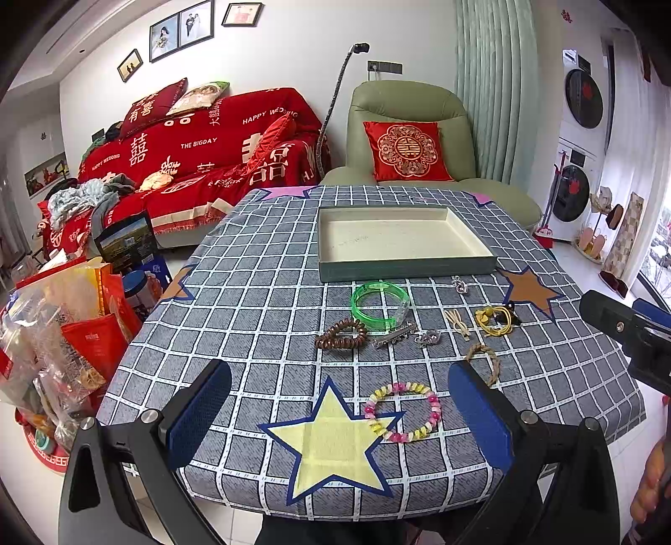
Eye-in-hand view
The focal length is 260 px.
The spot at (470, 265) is 2.0 centimetres above the table.
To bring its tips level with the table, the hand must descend 11.9 centimetres.
